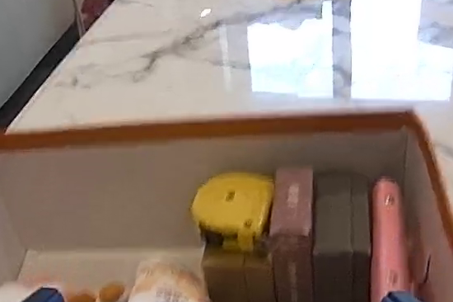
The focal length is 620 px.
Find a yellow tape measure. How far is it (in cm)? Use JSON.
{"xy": [234, 206], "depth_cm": 37.1}
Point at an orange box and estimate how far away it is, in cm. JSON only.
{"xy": [428, 175], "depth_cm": 34.5}
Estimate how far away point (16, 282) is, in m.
0.437
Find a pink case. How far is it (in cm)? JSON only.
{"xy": [386, 248], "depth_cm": 33.1}
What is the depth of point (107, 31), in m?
0.836
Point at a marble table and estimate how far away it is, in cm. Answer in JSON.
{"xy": [316, 42], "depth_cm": 73.6}
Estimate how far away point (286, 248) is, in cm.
34.6
